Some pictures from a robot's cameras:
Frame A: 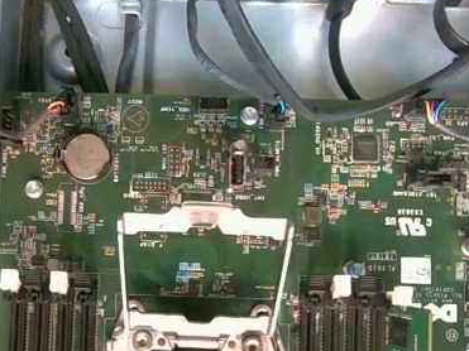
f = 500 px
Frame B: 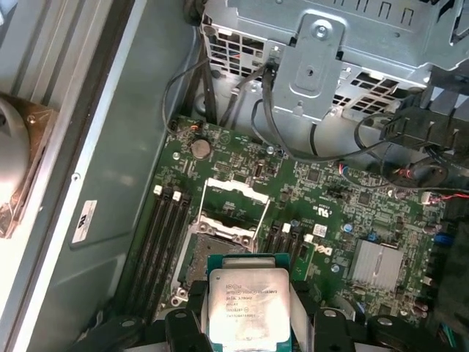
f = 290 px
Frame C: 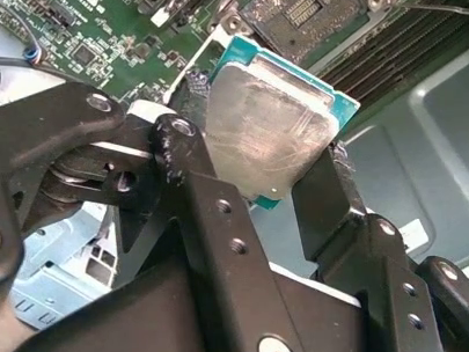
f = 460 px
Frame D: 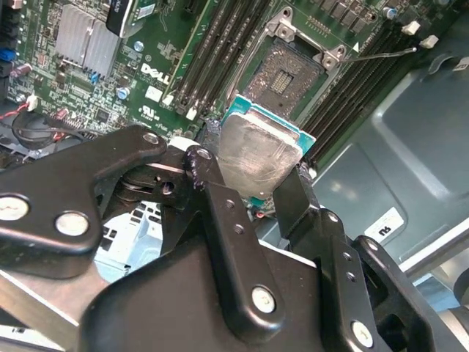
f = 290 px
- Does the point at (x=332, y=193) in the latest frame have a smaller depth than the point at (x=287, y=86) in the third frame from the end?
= No
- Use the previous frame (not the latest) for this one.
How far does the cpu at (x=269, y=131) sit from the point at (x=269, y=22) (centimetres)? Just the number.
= 15.2
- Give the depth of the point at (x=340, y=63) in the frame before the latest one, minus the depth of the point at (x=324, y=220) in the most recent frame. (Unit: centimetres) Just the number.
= 17.9
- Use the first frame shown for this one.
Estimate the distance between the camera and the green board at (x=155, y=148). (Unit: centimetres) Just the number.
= 22.3
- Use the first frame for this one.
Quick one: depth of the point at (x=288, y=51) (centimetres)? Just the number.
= 24.9
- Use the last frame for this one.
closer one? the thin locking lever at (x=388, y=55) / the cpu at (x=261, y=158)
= cpu
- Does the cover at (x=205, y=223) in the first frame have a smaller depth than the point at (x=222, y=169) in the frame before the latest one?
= No
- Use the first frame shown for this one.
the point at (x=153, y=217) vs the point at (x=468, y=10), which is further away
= point at (x=468, y=10)
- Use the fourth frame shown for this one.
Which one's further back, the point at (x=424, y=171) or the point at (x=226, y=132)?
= point at (x=424, y=171)
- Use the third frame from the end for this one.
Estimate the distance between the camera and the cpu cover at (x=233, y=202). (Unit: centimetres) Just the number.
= 30.9
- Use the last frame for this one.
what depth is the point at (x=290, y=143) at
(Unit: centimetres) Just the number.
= 14.0
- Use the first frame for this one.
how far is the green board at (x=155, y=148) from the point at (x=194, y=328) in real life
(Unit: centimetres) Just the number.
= 8.0
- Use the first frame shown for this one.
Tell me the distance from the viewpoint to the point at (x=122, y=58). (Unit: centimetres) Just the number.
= 24.7
